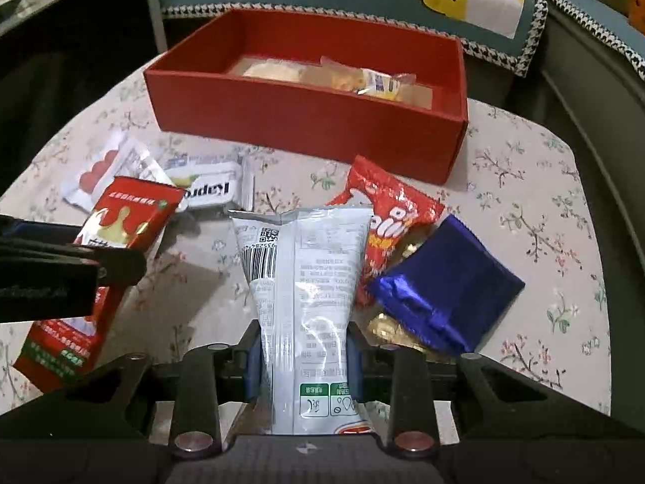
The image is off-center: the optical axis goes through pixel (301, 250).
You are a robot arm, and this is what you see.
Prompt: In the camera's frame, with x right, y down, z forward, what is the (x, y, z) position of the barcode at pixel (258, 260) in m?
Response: (-0.018, 0.006, 0.146)

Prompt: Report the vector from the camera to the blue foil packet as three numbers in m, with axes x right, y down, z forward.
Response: (0.089, 0.029, 0.216)

